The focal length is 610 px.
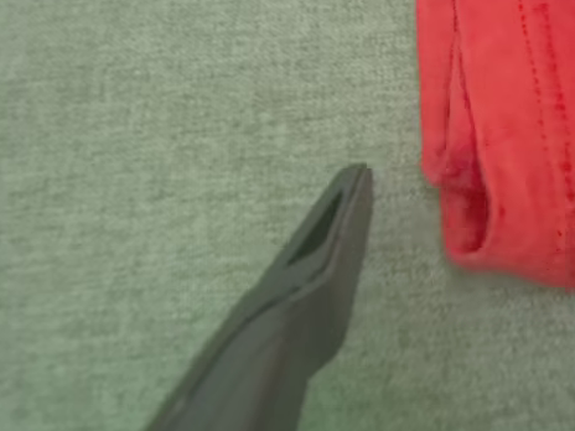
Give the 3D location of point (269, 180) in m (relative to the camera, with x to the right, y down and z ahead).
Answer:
(-0.003, -0.006, 0.115)

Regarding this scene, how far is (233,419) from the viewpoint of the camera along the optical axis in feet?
0.234

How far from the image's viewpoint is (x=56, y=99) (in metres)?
0.132

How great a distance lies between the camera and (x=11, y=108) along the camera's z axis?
5.26 inches

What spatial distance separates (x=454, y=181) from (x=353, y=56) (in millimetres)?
36

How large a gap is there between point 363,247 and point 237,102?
42mm

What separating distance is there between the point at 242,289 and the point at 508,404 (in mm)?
47

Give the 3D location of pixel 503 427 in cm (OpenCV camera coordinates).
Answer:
(3.2, 3.3, 9.0)

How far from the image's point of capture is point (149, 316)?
11.0cm

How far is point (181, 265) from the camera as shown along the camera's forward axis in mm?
112

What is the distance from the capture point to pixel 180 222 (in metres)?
0.115

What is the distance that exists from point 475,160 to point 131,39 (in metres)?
0.076

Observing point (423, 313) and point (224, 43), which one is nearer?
point (423, 313)

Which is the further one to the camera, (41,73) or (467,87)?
(41,73)

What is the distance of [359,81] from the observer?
0.120m

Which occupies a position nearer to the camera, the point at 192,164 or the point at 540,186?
the point at 540,186

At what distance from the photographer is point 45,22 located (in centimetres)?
14.2

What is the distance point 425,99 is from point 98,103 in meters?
0.062

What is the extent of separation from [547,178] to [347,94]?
43 millimetres

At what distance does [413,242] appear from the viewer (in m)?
0.105

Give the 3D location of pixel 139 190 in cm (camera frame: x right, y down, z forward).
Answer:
(-2.5, -0.5, 12.0)
